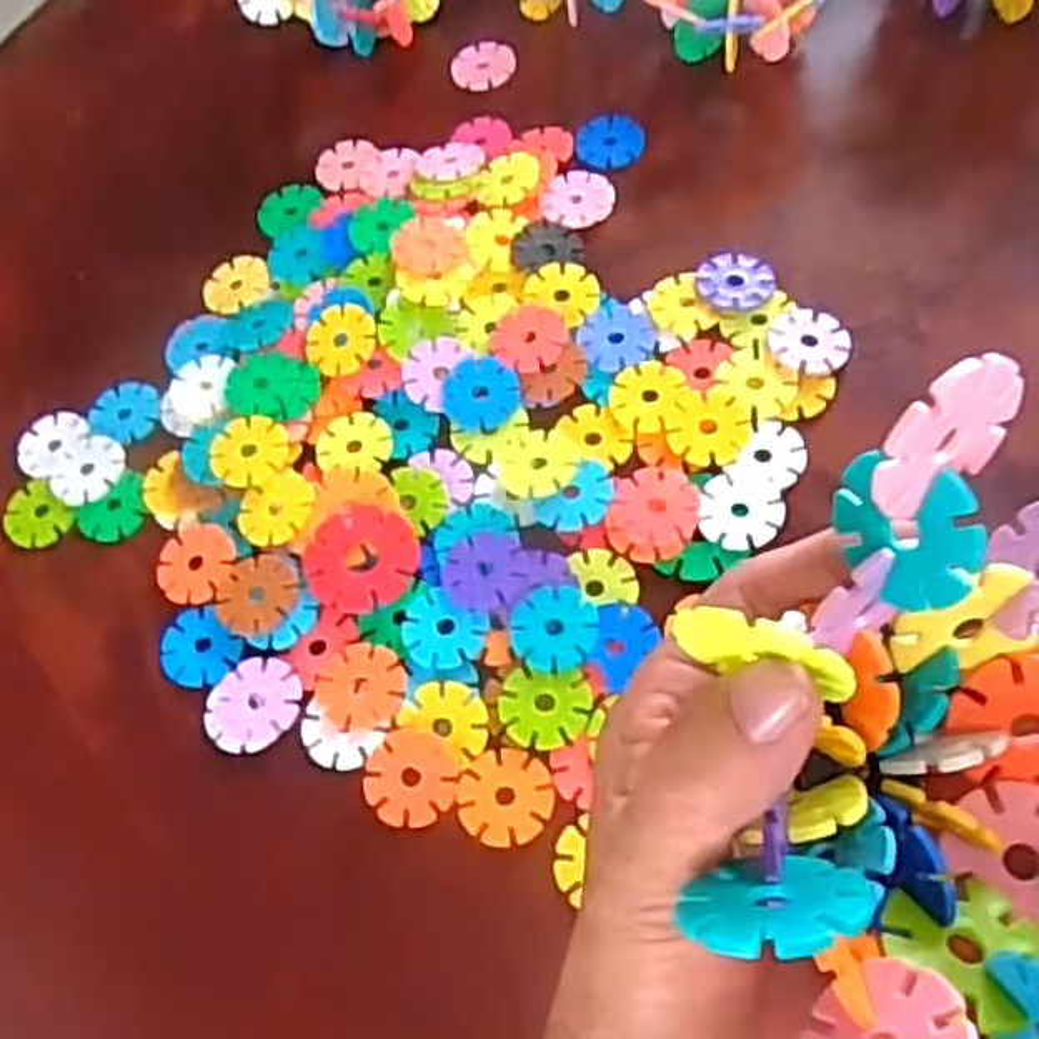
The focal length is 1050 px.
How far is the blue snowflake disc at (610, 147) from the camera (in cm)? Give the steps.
Opposite edges: (574, 142), (645, 142)
Physical size ~ 3.4 cm
Size in the image = 645 - 574 = 71 px
Depth = focal length * physical size / size in the image = 1050 * 3.4 / 71 = 50.3 cm
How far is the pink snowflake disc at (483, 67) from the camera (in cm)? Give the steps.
Opposite edges: (449, 67), (516, 67)
Physical size ~ 3.4 cm
Size in the image = 516 - 449 = 67 px
Depth = focal length * physical size / size in the image = 1050 * 3.4 / 67 = 53.3 cm
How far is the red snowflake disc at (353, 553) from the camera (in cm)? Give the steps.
Opposite edges: (301, 559), (420, 559)
Physical size ~ 4.5 cm
Size in the image = 420 - 301 = 119 px
Depth = focal length * physical size / size in the image = 1050 * 4.5 / 119 = 39.7 cm
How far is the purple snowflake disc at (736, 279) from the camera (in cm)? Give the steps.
Opposite edges: (694, 282), (776, 282)
Physical size ~ 3.4 cm
Size in the image = 776 - 694 = 82 px
Depth = focal length * physical size / size in the image = 1050 * 3.4 / 82 = 43.5 cm
